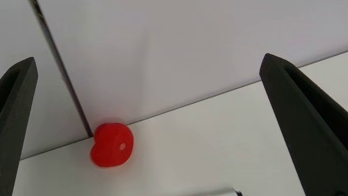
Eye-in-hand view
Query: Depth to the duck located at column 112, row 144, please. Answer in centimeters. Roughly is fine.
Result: Depth: 34 cm.
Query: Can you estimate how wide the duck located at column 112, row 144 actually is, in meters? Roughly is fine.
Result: 0.04 m, roughly.
